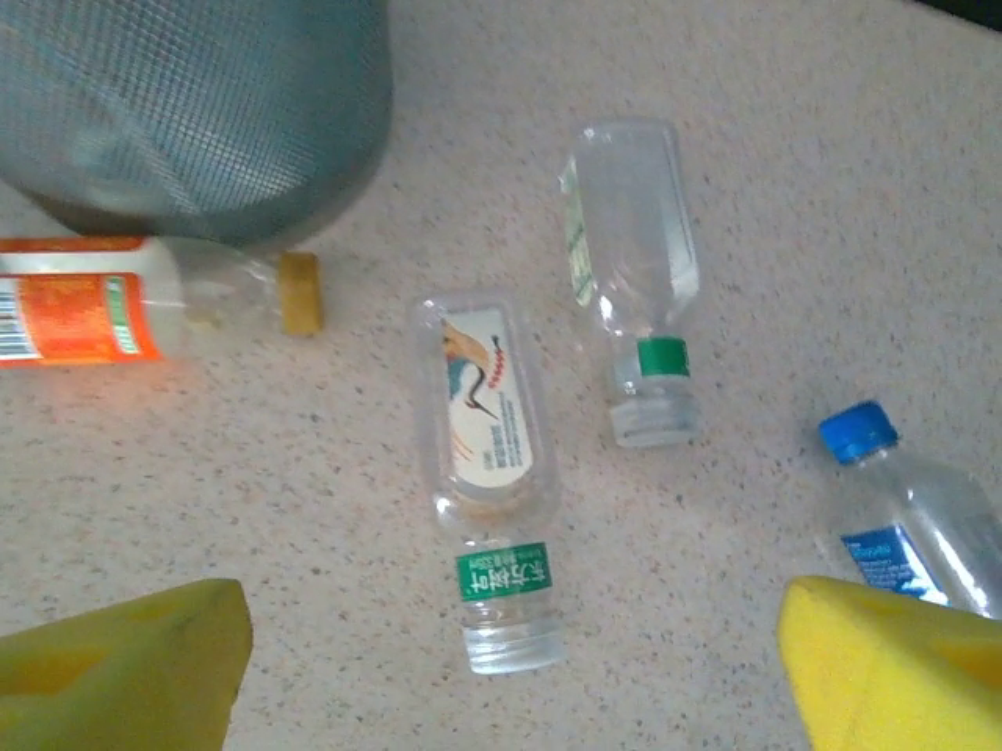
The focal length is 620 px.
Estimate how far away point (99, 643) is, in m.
0.07
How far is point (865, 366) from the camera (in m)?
0.34
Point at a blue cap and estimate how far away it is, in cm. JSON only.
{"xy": [857, 431], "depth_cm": 29.2}
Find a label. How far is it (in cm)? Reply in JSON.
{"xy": [506, 571], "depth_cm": 24.6}
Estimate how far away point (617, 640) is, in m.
0.29
